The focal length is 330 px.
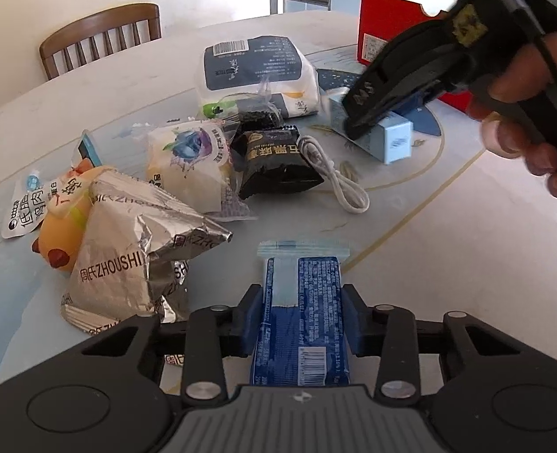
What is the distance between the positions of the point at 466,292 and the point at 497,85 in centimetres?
11.7

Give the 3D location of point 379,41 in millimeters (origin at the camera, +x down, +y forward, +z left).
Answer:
(-239, 368, -128)

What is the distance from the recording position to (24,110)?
0.379 m

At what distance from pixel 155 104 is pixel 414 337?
1.158 feet

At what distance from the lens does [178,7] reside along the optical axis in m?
1.037

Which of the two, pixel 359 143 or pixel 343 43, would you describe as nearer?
pixel 359 143

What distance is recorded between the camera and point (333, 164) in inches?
9.23

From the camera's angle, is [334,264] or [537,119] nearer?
[537,119]

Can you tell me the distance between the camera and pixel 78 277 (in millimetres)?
141

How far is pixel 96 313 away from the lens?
0.145 m

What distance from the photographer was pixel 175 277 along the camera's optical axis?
149 millimetres

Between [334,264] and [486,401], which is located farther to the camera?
[334,264]

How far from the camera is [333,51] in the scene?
44.9 centimetres

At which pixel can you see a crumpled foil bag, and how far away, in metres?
[127,258], 0.136 metres

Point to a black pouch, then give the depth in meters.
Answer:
[278,166], 0.207 meters

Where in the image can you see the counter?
(460,228)

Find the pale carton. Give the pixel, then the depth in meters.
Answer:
(393,135), 0.228 meters

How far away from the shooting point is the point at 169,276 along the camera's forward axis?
145mm

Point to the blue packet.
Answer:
(305, 317)

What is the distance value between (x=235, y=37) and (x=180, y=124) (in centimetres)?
38.9

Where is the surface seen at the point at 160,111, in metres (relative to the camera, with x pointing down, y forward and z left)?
(-0.122, 0.326, 0.128)

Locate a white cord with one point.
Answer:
(340,179)

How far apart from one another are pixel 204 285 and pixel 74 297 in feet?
0.241
